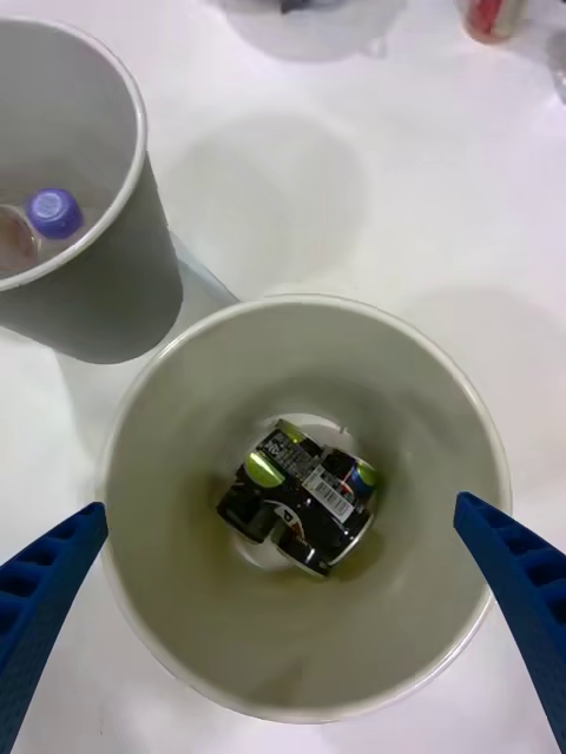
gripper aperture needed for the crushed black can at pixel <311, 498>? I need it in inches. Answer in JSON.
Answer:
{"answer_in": 4.6}
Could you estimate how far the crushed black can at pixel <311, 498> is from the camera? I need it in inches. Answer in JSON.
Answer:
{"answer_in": 13.6}
